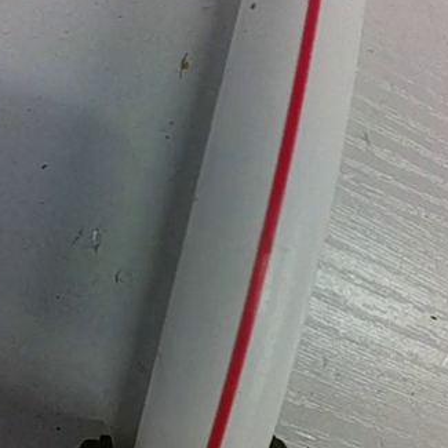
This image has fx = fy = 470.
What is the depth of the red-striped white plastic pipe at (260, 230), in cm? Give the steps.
True size ~ 2.7 cm
Edge pixels: (191, 214), (320, 245)
Apparent size = sqrt((320 - 191)**2 + (245 - 214)**2) = 133 px
Depth = focal length * true size / apparent size = 470 * 2.7 / 133 = 9.5 cm
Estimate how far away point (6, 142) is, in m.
0.10
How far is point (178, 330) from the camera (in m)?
0.09
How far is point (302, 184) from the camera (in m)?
0.09
